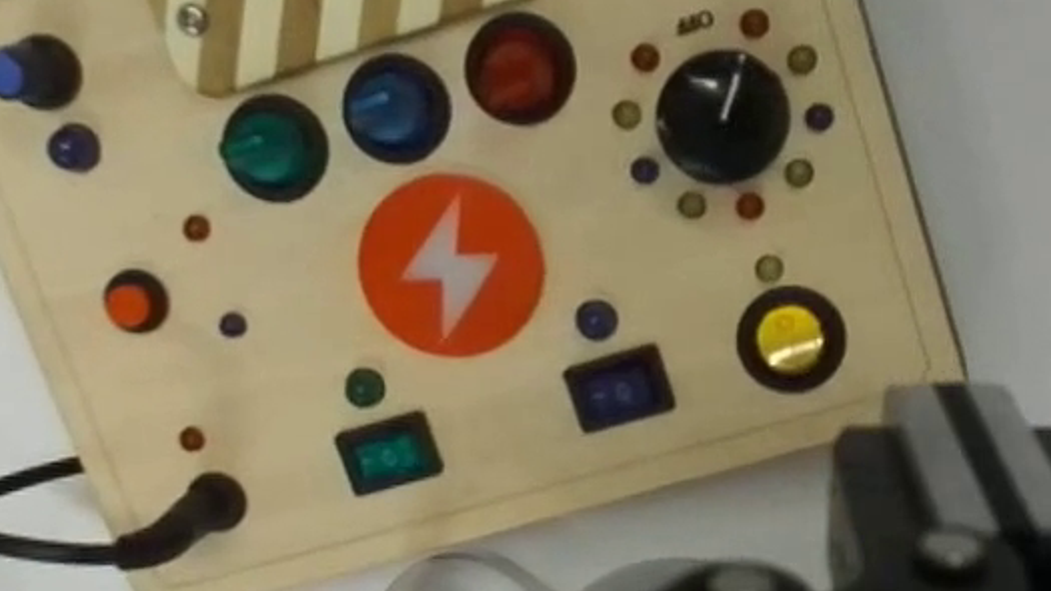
Would a negative result for the width of the black dial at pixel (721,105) minus the width of the wooden board at pixel (249,255) indicate a calculation mistake? -> no
Which would be more likely to stick out past the edges of a small coaster if placed on it, the black dial or the wooden board at pixel (249,255)? -> the wooden board
Suppose the wooden board at pixel (249,255) gets nudged to the left in the picture; would it end up more centred? -> no
Say someone nudges the black dial straight away from the middle of the picture. Would it slide left or right? -> right
